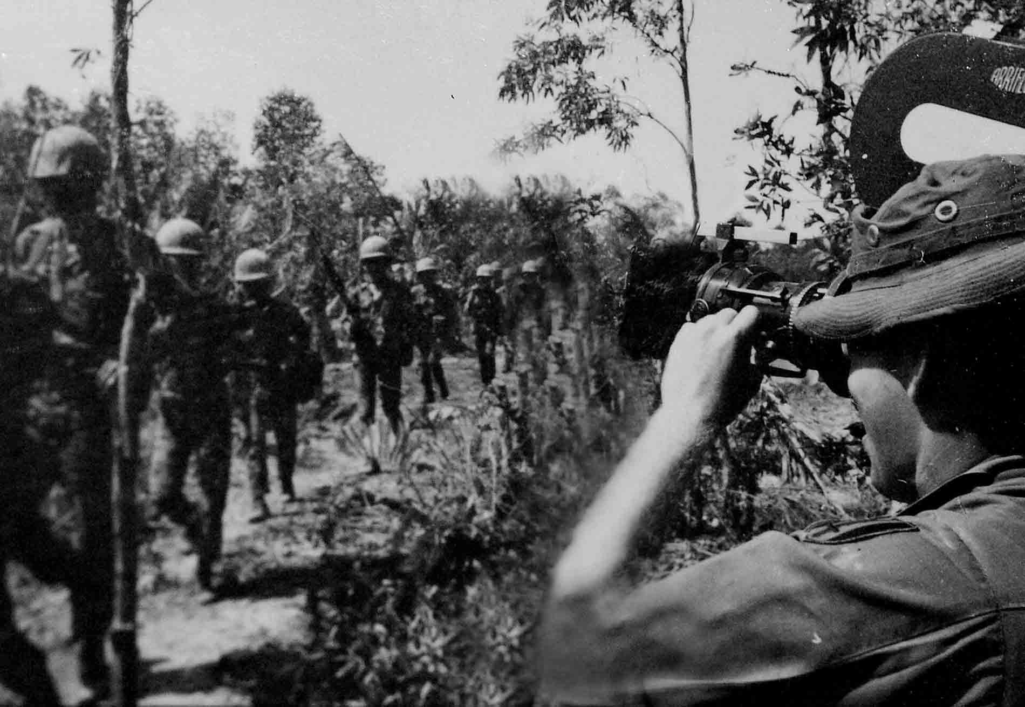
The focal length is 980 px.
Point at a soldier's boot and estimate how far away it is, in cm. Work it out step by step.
Position in the image: (94, 667)
Opposite edges: (89, 636), (101, 699)
Apparent size = √((101 − 89)² + (699 − 636)²) = 64 px
Real size ≈ 22.4 cm
Distance from the camera = focal length × real size ÷ apparent size = 980 × 22.4 ÷ 64 = 343.0 cm
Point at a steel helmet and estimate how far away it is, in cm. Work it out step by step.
Position in the image: (67, 155)
Opposite edges: (30, 154), (106, 158)
Apparent size = √((106 − 30)² + (158 − 154)²) = 76 px
Real size ≈ 29.2 cm
Distance from the camera = focal length × real size ÷ apparent size = 980 × 29.2 ÷ 76 = 376.5 cm
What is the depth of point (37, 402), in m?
3.510
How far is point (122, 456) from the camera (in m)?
3.686
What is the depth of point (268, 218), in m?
4.510
